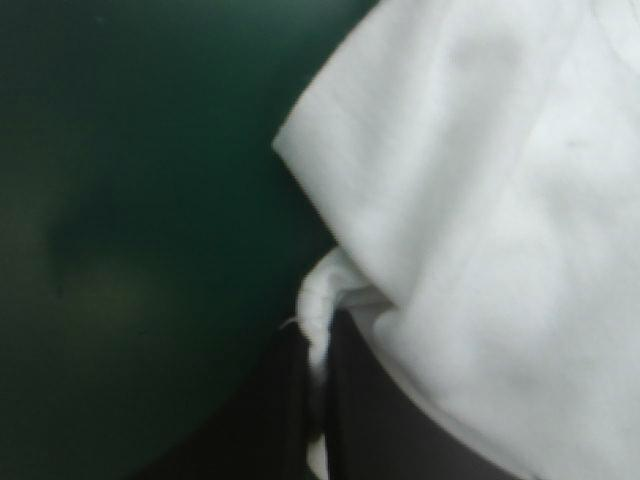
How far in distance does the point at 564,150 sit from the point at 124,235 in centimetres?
9.3

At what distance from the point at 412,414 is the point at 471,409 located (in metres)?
0.042

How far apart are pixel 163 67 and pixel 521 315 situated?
0.088 metres

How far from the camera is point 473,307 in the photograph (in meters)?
0.102

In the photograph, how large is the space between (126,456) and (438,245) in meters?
0.097

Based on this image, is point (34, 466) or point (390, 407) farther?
point (34, 466)

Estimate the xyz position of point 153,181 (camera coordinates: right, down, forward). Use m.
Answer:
(-0.035, -0.007, 0.106)

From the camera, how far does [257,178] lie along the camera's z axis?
0.108 m

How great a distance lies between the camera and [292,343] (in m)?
0.097

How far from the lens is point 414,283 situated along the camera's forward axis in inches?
3.87

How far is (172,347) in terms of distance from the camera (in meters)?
0.119

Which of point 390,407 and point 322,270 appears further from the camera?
point 322,270

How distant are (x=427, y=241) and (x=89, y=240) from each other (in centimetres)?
7.2

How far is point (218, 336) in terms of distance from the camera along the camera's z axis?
0.392 ft

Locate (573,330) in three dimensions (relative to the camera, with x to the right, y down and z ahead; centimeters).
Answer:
(5.4, 2.4, 10.5)

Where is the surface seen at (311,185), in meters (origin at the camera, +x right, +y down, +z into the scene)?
(-0.001, -0.006, 0.098)

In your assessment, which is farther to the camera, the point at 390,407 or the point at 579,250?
the point at 579,250

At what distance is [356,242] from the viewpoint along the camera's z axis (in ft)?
0.321

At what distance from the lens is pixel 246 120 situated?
0.103 metres

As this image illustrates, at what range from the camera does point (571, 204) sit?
0.100 meters
